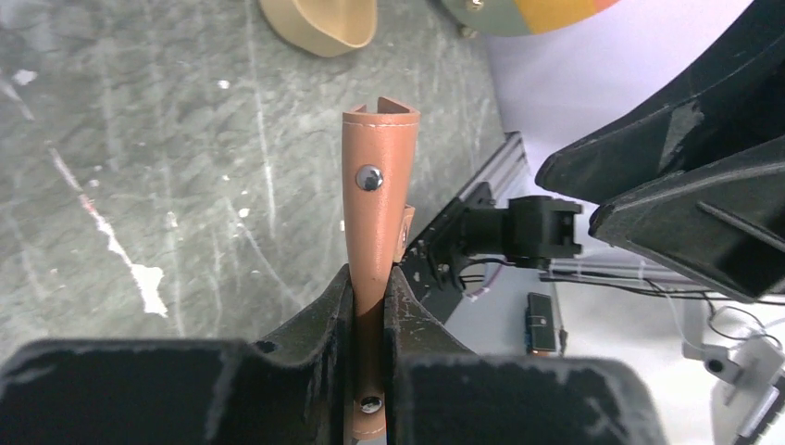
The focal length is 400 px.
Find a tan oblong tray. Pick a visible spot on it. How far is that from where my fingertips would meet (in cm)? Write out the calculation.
Where the fingertips would meet: pixel (375, 272), depth ≈ 14.9 cm
Tan oblong tray: pixel (317, 31), depth ≈ 31.1 cm
Forward = object depth - fingertip depth = 31.1 - 14.9 = 16.2 cm
Right of the fingertips ≈ -5.1 cm
Down from the fingertips ≈ -16.8 cm
Straight-line distance = √(forward² + right² + down²) = √(16.2² + (-5.1)² + (-16.8)²) = 23.9 cm
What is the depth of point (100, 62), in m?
0.231
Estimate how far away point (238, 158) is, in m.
0.300
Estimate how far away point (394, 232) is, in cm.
11.2
